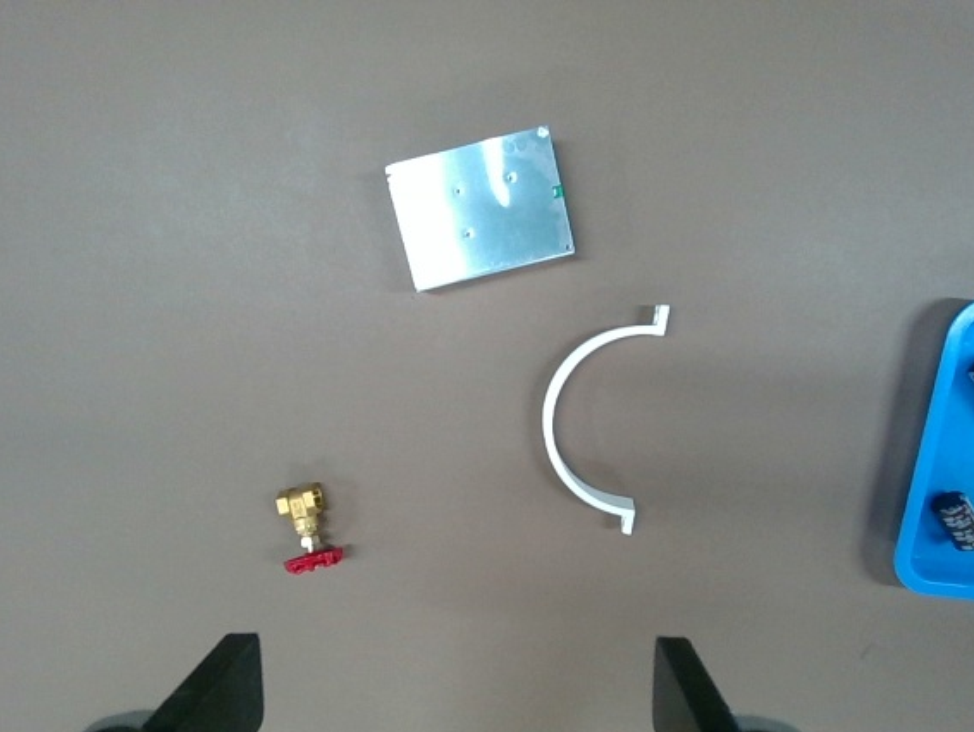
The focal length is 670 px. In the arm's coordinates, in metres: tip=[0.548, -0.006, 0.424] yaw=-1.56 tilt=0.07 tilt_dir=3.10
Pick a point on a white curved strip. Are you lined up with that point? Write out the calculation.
White curved strip: at (610, 503)
Spot straight below the gripper: (490, 412)
Error right in the image ≈ 0.103 m
Error up in the image ≈ -0.079 m
Image right, in the arm's axes = (cos(yaw), sin(yaw)) = (cos(-1.56), sin(-1.56)) = (0.011, -1.000)
Image up, in the arm's axes = (-sin(yaw), cos(yaw)) = (1.000, 0.011)
Move = error right * image right + error up * image up = 0.103 * (0.011, -1.000) + (-0.079) * (1.000, 0.011) = (-0.078, -0.104) m
Goal = tip + move = (0.548, -0.006) + (-0.078, -0.104) = (0.470, -0.110) m
Length of the move = sqrt((-0.078)^2 + (-0.104)^2) = 0.130 m
Lined up (within 0.02 m)? 0.130 >= 0.02, so no
